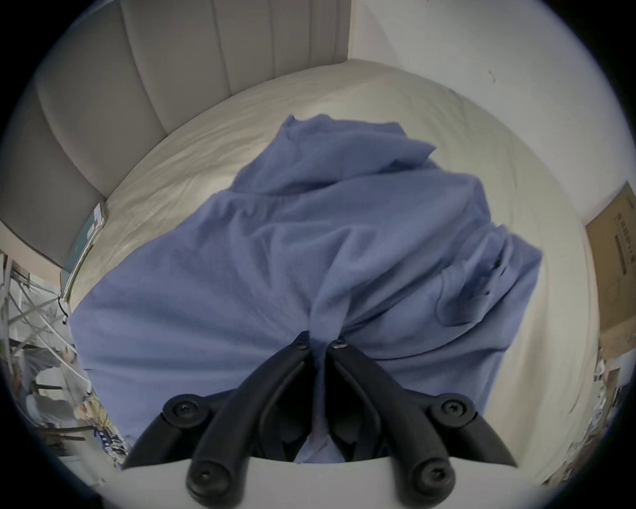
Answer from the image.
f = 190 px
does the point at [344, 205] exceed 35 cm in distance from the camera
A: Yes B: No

B

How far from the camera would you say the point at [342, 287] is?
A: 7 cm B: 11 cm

B

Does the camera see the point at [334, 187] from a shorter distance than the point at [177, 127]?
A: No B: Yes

B

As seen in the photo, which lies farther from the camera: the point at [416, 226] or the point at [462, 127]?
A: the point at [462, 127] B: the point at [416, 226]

A

